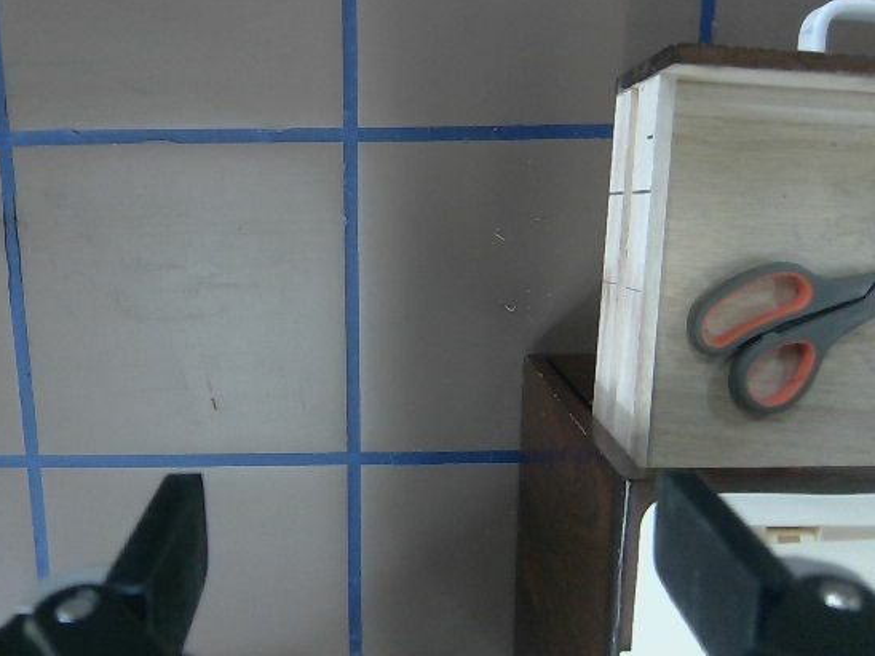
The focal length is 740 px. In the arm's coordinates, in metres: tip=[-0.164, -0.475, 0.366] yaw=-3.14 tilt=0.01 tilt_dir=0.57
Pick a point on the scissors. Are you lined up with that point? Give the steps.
Scissors: pixel (772, 343)
Spot straight below the gripper: (390, 297)
Offset right in the image ~ 0.206 m
Offset up in the image ~ -0.009 m
Image right, in the arm's axes = (cos(yaw), sin(yaw)) = (cos(-3.14), sin(-3.14)) = (-1.000, -0.002)
Image up, in the arm's axes = (-sin(yaw), cos(yaw)) = (0.002, -1.000)
Move = offset right * image right + offset up * image up = 0.206 * (-1.000, -0.002) + (-0.009) * (0.002, -1.000) = (-0.206, 0.009) m
New position = tip + move = (-0.164, -0.475) + (-0.206, 0.009) = (-0.370, -0.466) m
Distance to move = sqrt((-0.206)**2 + 0.009**2) = 0.206 m
Lined up (within 0.02 m)? 0.206 >= 0.02, so no
